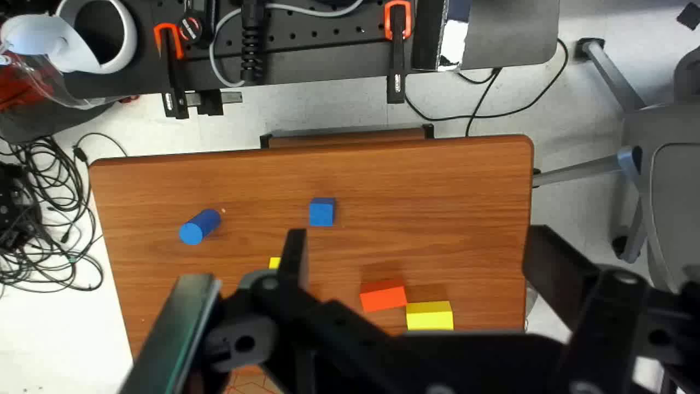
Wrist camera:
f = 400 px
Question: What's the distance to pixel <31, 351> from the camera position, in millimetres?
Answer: I'd say 1830 millimetres.

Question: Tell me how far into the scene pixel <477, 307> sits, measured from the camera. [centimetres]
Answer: I'd estimate 56.5 centimetres.

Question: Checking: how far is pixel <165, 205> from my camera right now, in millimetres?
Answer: It's about 571 millimetres away.

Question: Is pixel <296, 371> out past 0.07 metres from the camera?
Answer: Yes

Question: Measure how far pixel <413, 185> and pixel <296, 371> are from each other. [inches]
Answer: They're about 17.3 inches apart.

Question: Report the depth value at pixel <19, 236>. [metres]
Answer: 1.627 metres from the camera.

